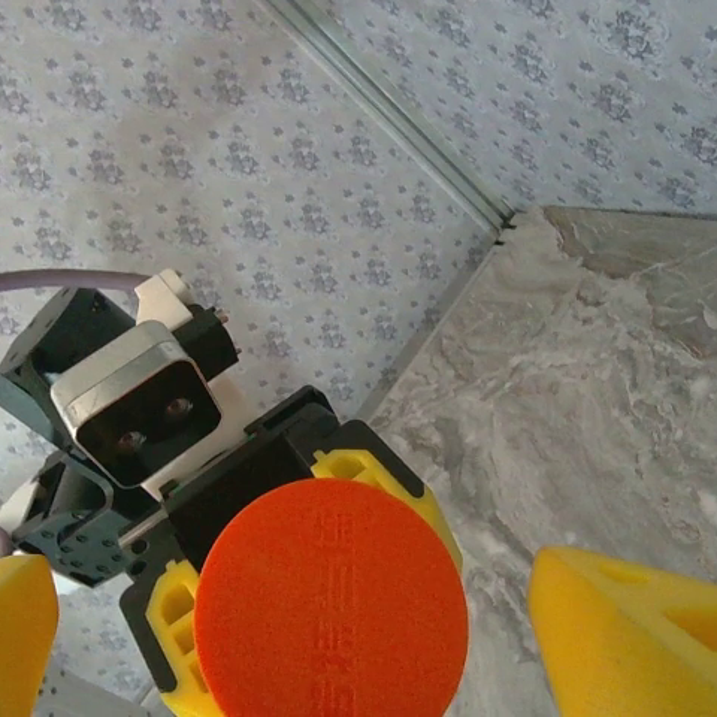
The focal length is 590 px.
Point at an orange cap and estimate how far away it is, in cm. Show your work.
Pixel: (332, 604)
Edges: (196, 598), (463, 598)
Apparent size = 463 − 196 = 267 px
True size ≈ 3.7 cm
Depth = focal length × true size ÷ apparent size = 590 × 3.7 ÷ 267 = 8.2 cm
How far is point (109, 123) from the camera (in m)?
0.709
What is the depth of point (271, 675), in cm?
7.5
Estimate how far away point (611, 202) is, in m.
0.684
